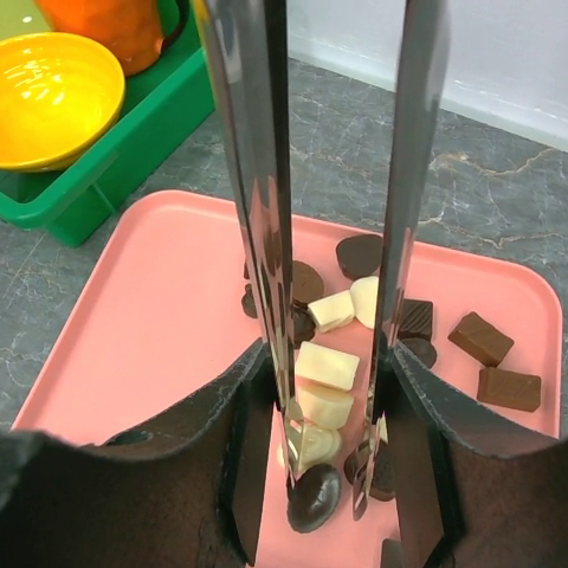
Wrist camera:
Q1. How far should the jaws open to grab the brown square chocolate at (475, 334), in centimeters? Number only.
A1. 2.2

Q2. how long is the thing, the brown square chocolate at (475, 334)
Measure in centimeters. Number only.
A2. 3.3

